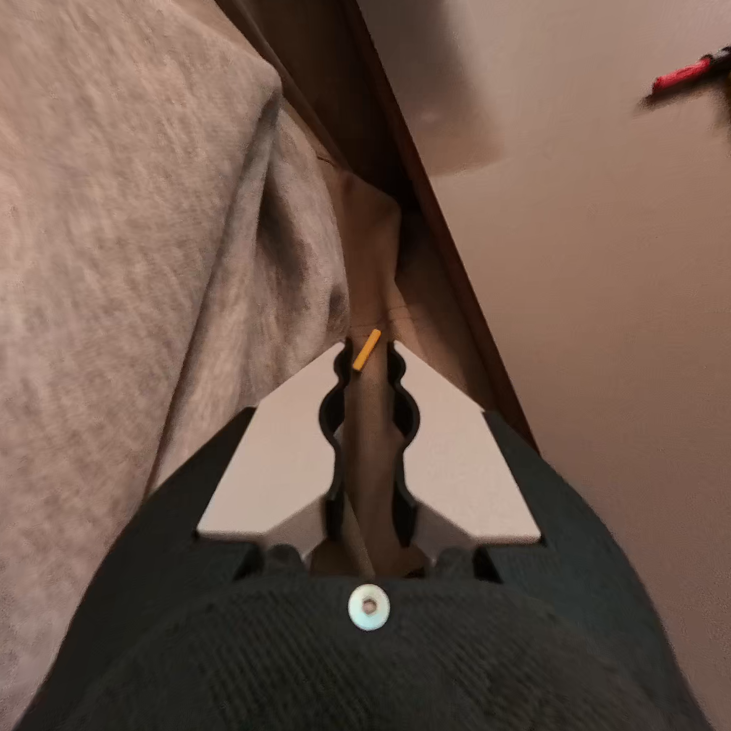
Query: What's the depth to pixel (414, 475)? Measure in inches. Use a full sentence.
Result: The distance between the lens and pixel (414, 475) is 2.9 inches.
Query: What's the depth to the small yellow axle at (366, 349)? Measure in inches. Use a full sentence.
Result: The distance between the lens and the small yellow axle at (366, 349) is 5.8 inches.
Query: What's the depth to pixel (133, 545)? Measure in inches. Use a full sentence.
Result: The distance between the lens and pixel (133, 545) is 2.4 inches.
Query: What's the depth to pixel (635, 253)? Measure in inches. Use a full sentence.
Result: The distance between the lens and pixel (635, 253) is 5.0 inches.
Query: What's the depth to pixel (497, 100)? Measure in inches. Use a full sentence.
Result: The distance between the lens and pixel (497, 100) is 5.4 inches.
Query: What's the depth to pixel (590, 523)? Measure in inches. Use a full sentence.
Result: The distance between the lens and pixel (590, 523) is 2.5 inches.
